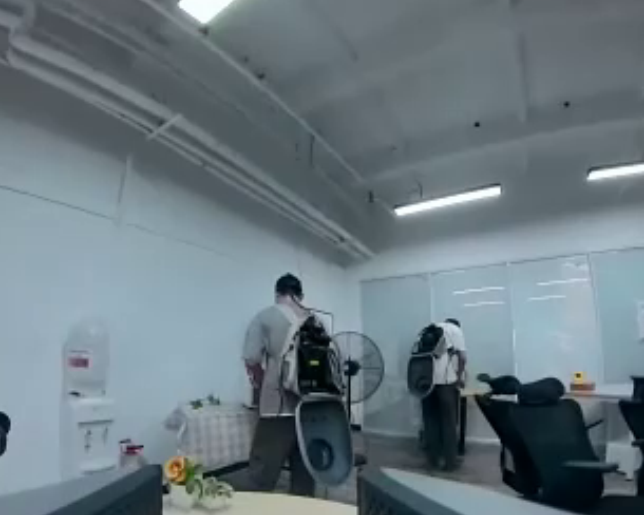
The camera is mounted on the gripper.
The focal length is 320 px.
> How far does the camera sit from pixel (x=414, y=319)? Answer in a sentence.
Its depth is about 4.55 metres.
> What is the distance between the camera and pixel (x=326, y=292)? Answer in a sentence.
It's about 4.56 metres away.
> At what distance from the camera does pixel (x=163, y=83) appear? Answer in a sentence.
The depth is 2.46 metres.
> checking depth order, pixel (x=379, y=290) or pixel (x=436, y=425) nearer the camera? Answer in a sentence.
Pretty sure it's pixel (x=436, y=425).
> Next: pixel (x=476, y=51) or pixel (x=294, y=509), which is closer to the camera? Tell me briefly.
Should be pixel (x=294, y=509).
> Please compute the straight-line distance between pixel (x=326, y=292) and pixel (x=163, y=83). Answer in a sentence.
They're about 3.26 metres apart.
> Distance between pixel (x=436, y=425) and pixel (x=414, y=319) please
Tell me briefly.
About 1.76 metres.
